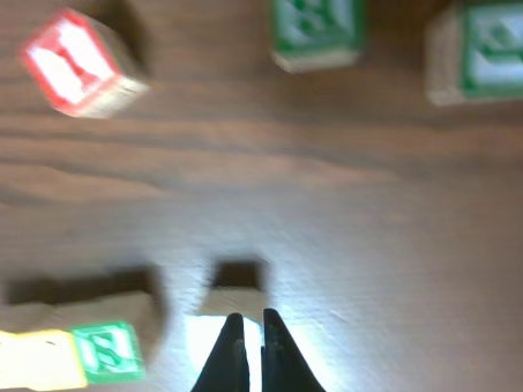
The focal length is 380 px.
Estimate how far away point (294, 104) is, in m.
0.17
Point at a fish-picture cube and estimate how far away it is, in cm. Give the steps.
Pixel: (81, 65)
Edge pixels: (44, 92), (121, 41)
Apparent span = √((121 − 44)² + (92 − 41)²) = 92 px
Physical span ≈ 3.9 cm
Distance = focal length × physical span ÷ apparent span = 380 × 3.9 ÷ 92 = 16.1 cm
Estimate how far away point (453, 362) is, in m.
0.18
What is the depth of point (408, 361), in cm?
18.6
